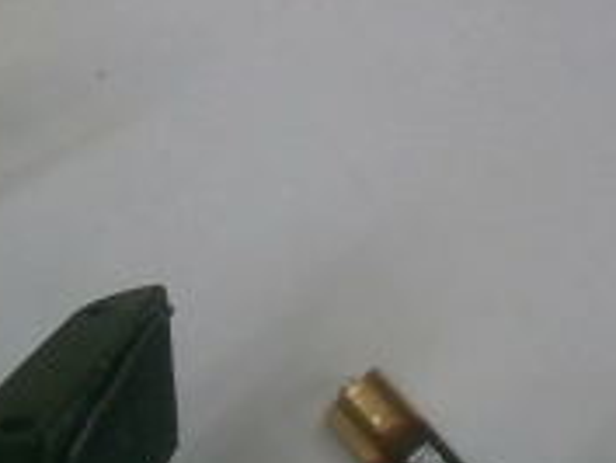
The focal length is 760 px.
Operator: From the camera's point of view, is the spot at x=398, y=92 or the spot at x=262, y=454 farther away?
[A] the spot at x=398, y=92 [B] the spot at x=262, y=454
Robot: A
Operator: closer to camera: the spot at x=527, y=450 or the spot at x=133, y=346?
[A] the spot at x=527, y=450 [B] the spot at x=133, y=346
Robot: B
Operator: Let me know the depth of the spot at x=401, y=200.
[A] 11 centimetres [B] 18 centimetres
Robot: B
